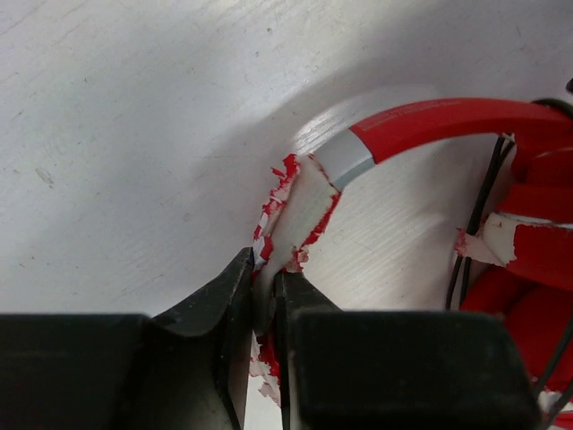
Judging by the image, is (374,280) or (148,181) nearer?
(148,181)

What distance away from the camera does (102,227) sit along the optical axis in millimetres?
142

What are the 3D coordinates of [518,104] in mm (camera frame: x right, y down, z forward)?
(80, -38, 116)

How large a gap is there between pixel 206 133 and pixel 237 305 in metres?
0.070

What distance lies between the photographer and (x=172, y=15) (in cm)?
11.5

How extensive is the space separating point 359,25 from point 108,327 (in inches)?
5.20

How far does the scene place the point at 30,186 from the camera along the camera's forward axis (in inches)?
5.12

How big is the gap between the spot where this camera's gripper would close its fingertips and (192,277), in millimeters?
38

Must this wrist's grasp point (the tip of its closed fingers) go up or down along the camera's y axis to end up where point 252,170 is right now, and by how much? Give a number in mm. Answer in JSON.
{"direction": "up", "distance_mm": 36}

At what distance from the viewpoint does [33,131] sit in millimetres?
122

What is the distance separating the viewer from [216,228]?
0.499 feet

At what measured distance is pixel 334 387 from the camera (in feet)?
0.100

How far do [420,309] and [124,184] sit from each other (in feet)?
0.564

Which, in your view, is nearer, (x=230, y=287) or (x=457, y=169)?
(x=230, y=287)

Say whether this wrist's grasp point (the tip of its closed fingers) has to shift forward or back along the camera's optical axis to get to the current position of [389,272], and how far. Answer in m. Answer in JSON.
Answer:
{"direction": "forward", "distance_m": 0.032}

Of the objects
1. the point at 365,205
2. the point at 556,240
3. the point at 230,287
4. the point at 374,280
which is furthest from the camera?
the point at 374,280

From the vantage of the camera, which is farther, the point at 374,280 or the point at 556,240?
the point at 374,280

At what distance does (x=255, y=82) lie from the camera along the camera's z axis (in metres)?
0.130

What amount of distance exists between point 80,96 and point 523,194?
6.68 inches

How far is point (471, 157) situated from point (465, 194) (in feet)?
0.062

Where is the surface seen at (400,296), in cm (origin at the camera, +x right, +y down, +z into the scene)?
(6.6, 4.2, 19.1)

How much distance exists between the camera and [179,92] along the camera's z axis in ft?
0.413

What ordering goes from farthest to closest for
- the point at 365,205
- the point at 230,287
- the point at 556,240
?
the point at 365,205 → the point at 556,240 → the point at 230,287

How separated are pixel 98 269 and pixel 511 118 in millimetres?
165

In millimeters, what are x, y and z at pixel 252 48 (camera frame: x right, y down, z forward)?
(-10, -60, 124)

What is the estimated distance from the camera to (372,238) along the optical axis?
0.170 metres

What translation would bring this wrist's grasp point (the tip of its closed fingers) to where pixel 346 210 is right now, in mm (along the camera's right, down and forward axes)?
(36, -20, 11)
